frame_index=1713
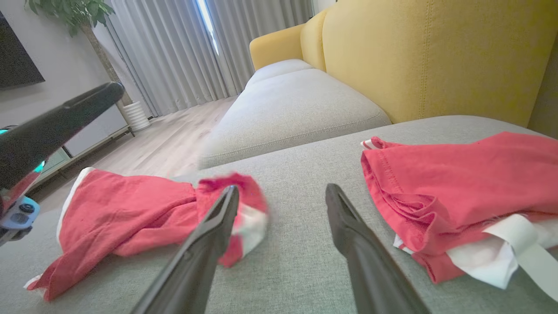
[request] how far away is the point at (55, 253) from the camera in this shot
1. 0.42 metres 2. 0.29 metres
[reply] 2. 0.29 metres
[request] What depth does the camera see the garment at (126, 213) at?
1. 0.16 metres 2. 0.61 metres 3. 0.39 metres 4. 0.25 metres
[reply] 4. 0.25 metres
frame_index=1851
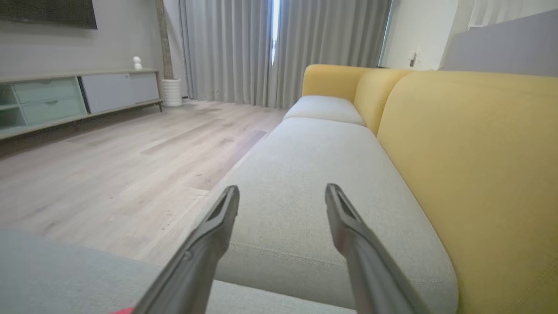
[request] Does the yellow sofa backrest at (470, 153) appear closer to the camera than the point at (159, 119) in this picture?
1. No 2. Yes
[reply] 2. Yes
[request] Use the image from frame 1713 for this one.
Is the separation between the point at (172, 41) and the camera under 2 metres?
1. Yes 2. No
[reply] 2. No
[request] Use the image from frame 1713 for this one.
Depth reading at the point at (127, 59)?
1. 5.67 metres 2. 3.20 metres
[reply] 2. 3.20 metres
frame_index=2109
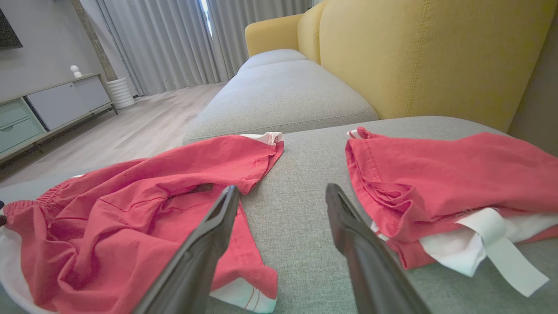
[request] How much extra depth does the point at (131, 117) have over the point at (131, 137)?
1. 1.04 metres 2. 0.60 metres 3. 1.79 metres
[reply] 2. 0.60 metres
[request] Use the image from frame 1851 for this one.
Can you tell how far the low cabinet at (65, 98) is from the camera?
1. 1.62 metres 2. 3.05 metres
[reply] 1. 1.62 metres
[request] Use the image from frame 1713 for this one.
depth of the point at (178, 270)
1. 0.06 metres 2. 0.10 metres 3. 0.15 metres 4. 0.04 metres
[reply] 1. 0.06 metres
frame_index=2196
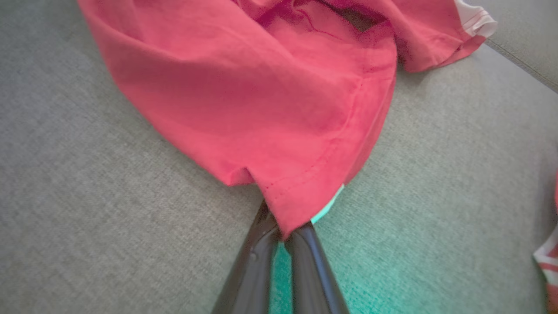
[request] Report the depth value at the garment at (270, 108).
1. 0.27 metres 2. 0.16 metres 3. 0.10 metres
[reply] 3. 0.10 metres
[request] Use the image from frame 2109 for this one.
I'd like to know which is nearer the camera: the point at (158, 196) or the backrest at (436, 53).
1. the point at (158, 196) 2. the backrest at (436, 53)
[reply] 1. the point at (158, 196)
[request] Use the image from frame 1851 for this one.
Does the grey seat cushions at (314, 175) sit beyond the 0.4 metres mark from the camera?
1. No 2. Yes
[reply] 2. Yes
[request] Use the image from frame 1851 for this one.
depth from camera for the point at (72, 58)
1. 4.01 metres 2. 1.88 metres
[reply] 2. 1.88 metres
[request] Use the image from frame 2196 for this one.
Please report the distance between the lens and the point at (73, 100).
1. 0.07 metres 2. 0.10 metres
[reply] 2. 0.10 metres
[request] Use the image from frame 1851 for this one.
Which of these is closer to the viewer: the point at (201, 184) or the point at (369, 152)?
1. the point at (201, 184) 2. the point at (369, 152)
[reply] 2. the point at (369, 152)
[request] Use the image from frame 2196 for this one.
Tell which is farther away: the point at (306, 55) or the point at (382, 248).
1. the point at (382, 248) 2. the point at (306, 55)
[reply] 2. the point at (306, 55)
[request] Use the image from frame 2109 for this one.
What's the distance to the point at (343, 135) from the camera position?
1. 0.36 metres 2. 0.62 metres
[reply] 1. 0.36 metres
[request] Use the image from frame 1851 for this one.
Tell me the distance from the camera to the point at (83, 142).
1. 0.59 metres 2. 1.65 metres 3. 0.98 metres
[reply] 2. 1.65 metres
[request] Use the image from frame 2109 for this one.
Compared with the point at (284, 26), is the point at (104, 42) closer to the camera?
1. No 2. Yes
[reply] 1. No
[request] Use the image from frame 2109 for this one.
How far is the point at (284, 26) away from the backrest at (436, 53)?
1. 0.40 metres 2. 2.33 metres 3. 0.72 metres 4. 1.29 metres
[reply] 2. 2.33 metres
